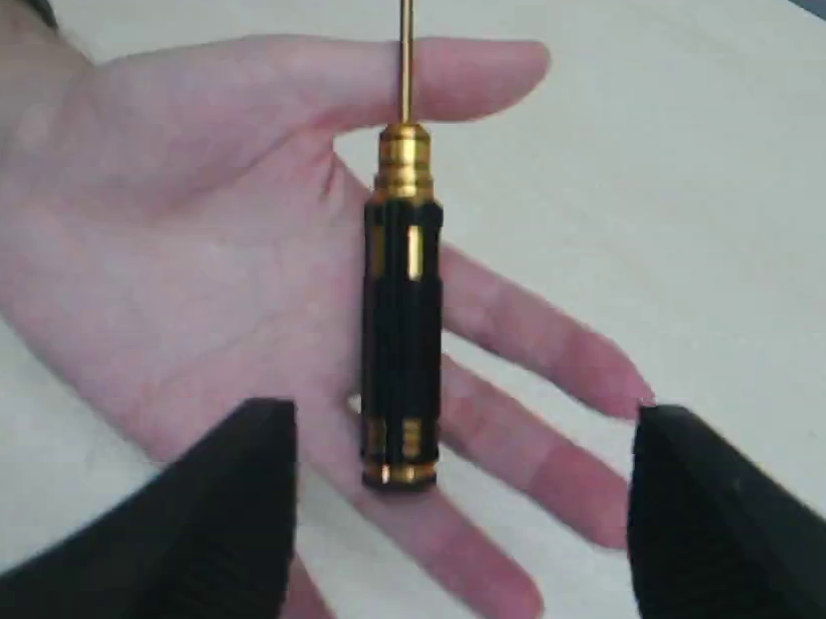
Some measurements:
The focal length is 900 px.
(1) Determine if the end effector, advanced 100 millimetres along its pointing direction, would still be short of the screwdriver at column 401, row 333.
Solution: nope
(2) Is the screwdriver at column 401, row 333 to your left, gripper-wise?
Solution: yep
